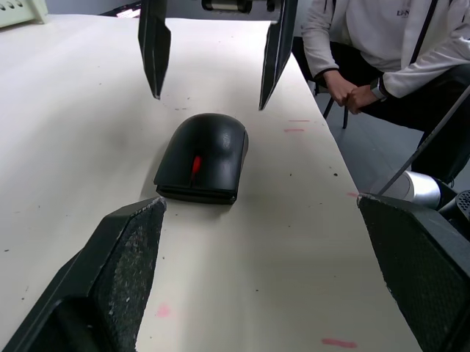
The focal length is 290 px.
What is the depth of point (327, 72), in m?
0.95
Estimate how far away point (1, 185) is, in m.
0.22
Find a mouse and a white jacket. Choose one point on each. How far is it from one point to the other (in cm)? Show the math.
Mouse: pixel (200, 169), depth ≈ 20.3 cm
White jacket: pixel (436, 40), depth ≈ 84.0 cm
Gap in the image plane ≈ 73.3 cm
Depth gap = 84.0 − 20.3 = 63.7 cm
Total distance = √(gap in the image plane² + depth gap²) = √(73.3² + 63.7²) = 97.1 cm
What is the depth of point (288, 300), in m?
0.15
